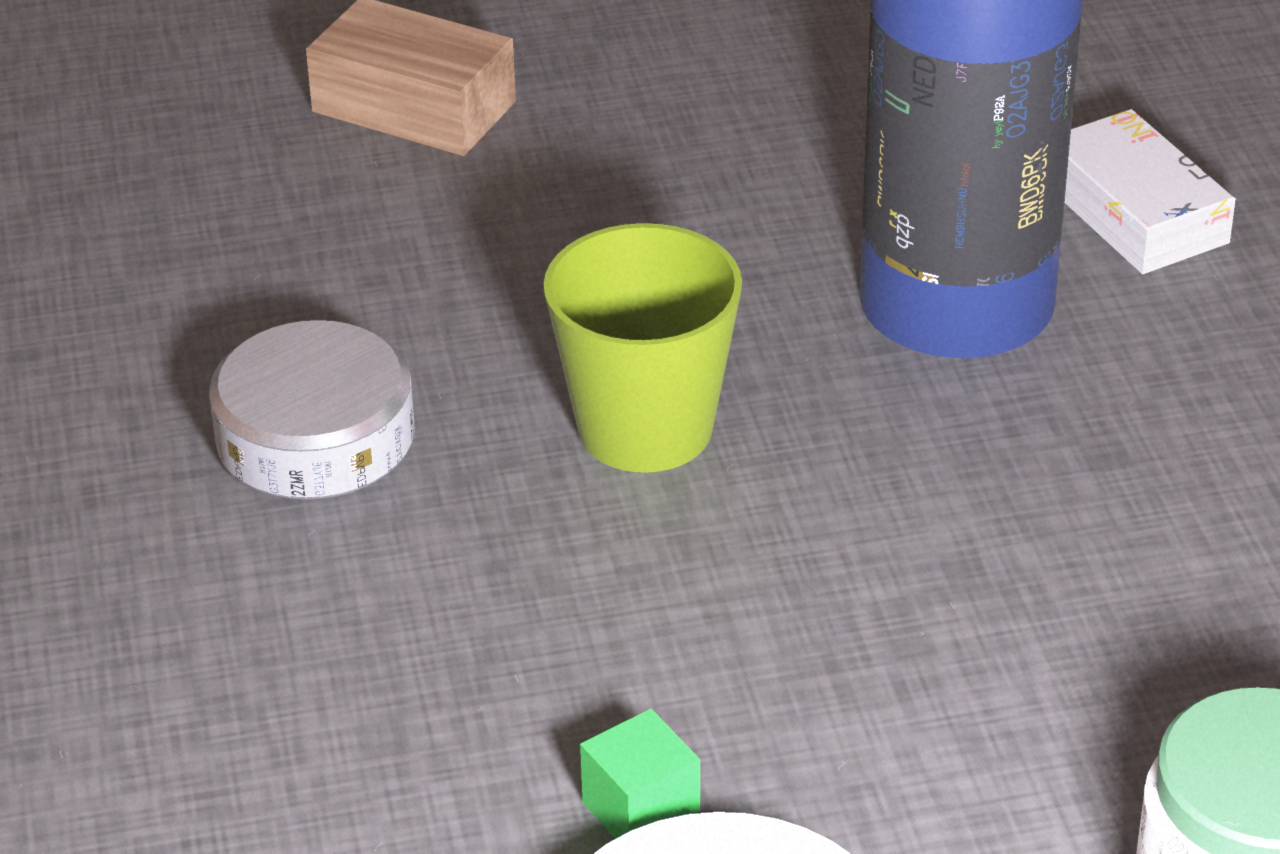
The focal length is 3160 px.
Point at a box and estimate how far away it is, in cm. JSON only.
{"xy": [1144, 193], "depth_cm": 143.9}
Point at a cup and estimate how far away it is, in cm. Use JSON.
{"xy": [643, 380], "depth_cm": 129.4}
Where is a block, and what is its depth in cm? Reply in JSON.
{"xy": [412, 75], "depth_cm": 150.2}
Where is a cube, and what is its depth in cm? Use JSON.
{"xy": [639, 775], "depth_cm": 116.1}
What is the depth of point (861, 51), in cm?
157.9
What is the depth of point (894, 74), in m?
1.317
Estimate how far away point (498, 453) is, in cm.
134.9
